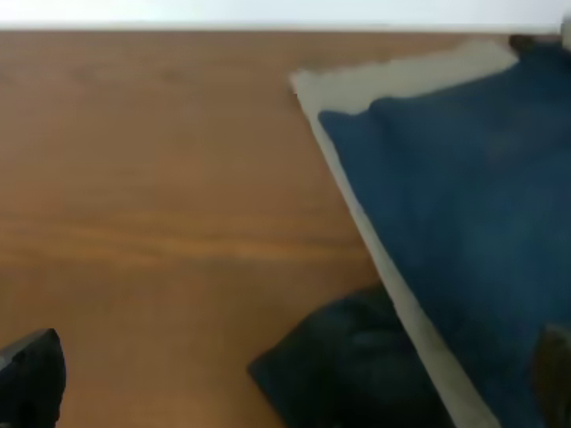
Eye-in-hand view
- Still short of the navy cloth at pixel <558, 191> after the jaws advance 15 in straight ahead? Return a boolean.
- false
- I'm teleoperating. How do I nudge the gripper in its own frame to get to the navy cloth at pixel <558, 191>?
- Move 7.5 in to the right, 2.8 in down and 9.5 in forward.
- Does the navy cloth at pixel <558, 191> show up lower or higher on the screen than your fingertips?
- In the camera image, the navy cloth at pixel <558, 191> appears higher than the fingertips.
